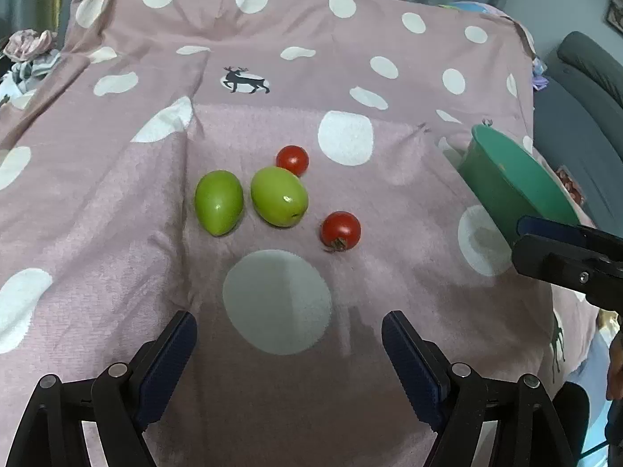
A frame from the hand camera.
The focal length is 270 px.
Does the dark red tomato seen at (x=341, y=231) surpass 5 cm in width?
Answer:
No.
What's the range from the camera to the spotted cloth? Report lengths in centimetres.
Answer:
15
camera to the dark red tomato seen at (x=341, y=231) distance pls
Report lengths in centimetres.
Answer:
18
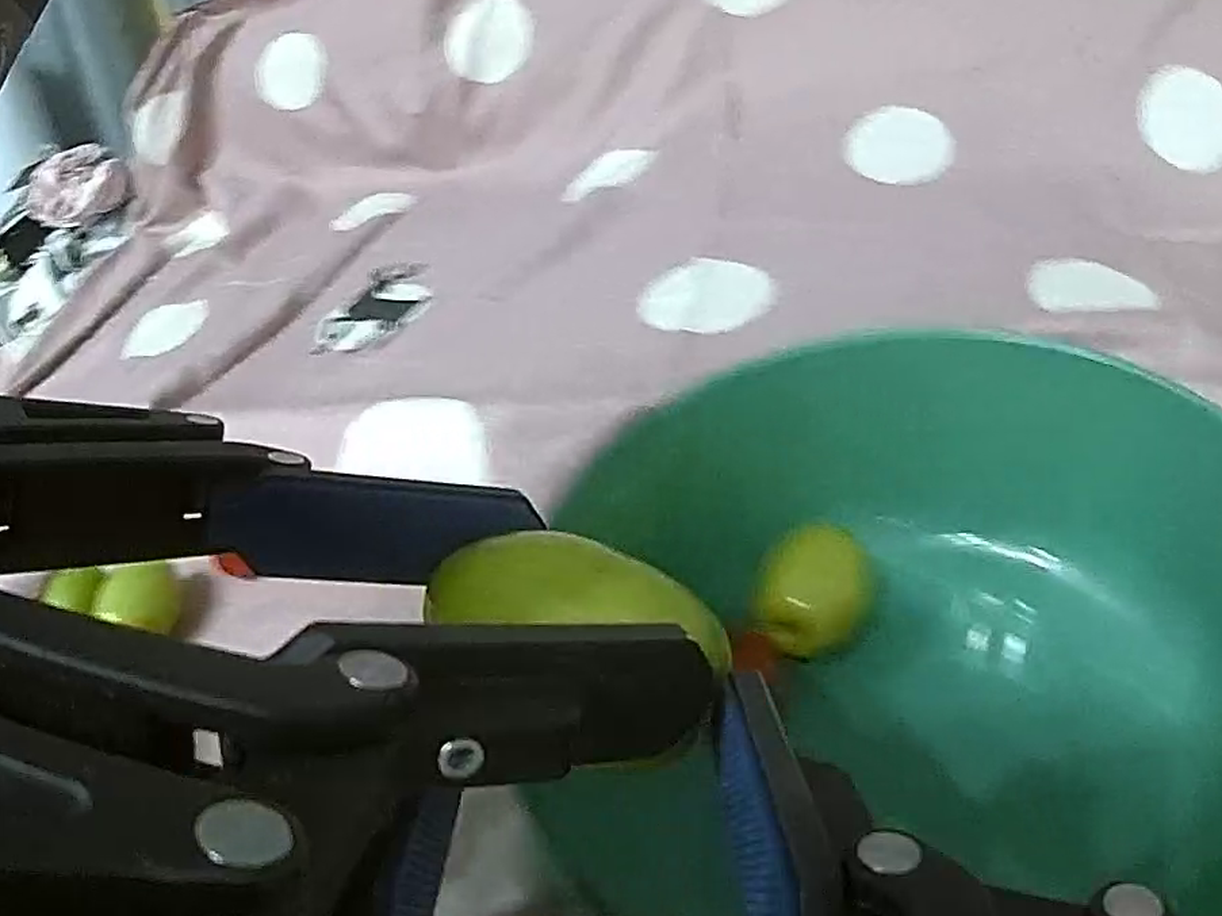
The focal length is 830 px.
Does the yellow-green fruit seen at (x=813, y=581) surpass 5 cm in width?
Answer:
No.
What's the range from the camera to the yellow-green fruit seen at (x=813, y=581)? Report lengths in centimetres.
Answer:
24
camera to the green bowl distance pls
Report lengths in centimetres.
Answer:
21
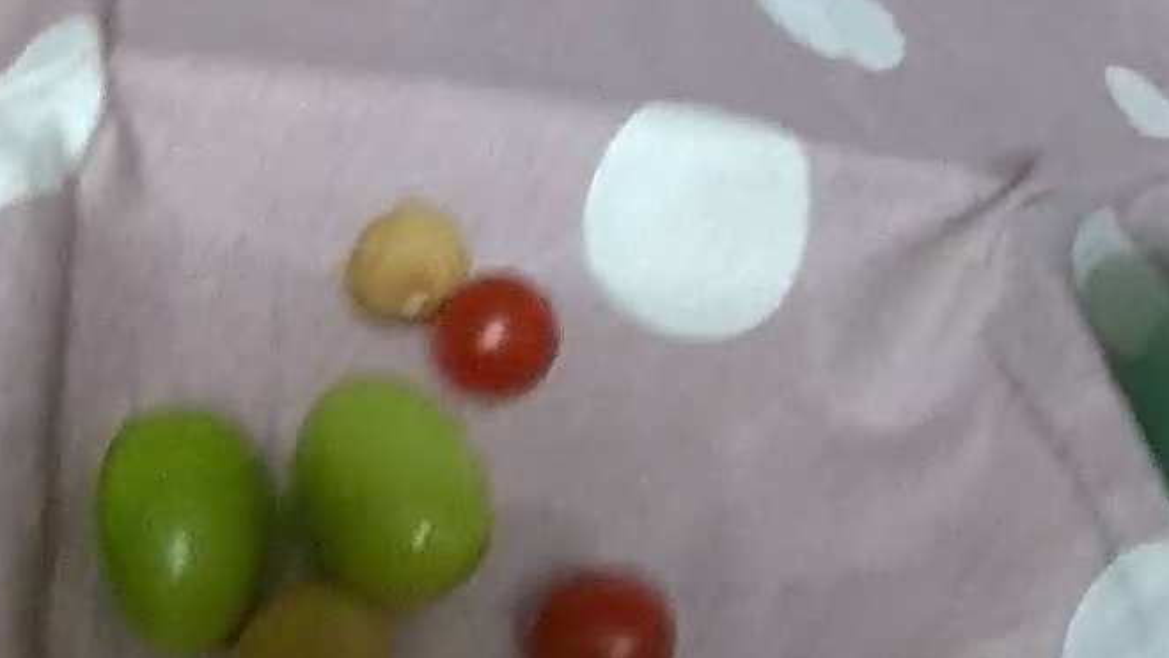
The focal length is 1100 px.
Does the large green fruit seen at (x=384, y=472) surpass 6 cm in width?
Answer:
No.
What's the range from the camera to the large green fruit seen at (x=384, y=472)? Report lengths in centimetres.
Answer:
19
camera to the red tomato seen at (x=492, y=337) distance pls
Report lengths in centimetres.
Answer:
24
